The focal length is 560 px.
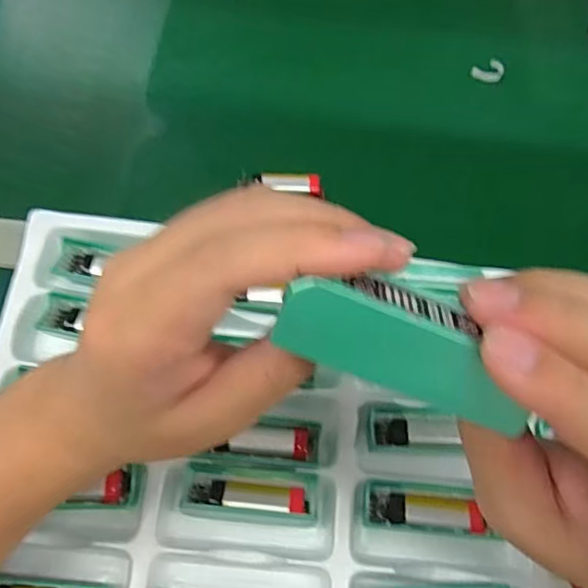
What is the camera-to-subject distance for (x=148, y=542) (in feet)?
1.030

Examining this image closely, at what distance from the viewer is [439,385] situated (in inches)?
6.34

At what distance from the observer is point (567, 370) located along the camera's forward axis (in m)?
0.142

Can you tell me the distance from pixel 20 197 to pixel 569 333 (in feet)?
1.517

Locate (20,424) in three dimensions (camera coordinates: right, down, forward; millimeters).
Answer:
(-108, 51, 221)

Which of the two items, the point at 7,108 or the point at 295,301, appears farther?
the point at 7,108

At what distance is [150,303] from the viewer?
6.09 inches

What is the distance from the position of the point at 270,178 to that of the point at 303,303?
0.327 m

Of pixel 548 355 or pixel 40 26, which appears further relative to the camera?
pixel 40 26

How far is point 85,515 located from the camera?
337mm

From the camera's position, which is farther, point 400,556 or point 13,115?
point 13,115

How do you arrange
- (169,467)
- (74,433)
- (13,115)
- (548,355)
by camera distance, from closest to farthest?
(548,355), (74,433), (169,467), (13,115)

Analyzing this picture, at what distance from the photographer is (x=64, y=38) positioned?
0.548 m

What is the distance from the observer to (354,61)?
61.7 cm

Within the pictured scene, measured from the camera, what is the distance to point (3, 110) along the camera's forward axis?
20.12 inches

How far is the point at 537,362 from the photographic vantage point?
0.143 m

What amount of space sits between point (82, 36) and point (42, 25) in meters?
0.046

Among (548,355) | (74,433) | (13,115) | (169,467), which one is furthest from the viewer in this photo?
(13,115)

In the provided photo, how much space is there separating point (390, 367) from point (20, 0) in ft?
1.984

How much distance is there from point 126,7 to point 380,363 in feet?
1.759

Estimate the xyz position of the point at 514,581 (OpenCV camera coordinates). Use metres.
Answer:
(0.123, 0.161, 0.313)

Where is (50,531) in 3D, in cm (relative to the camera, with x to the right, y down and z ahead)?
(-14.4, 14.0, 33.1)

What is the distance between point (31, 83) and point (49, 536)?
1.329ft
